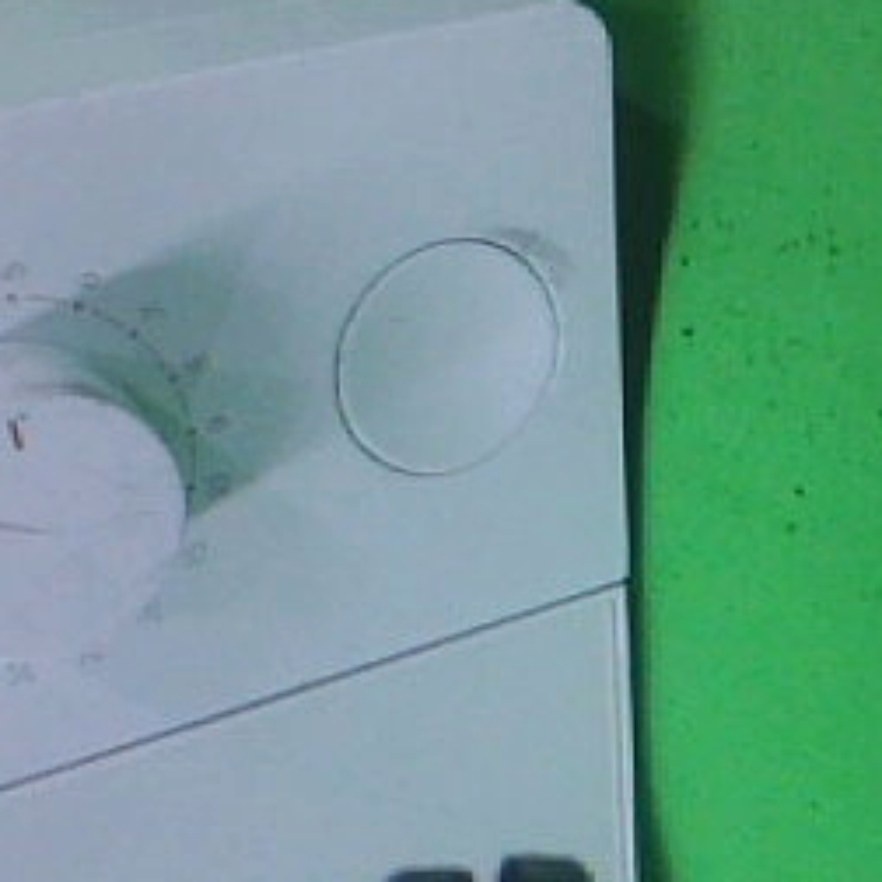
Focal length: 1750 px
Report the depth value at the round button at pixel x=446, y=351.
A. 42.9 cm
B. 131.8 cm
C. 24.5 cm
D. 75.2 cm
C. 24.5 cm
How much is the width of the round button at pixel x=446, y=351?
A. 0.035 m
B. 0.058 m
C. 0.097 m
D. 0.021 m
A. 0.035 m
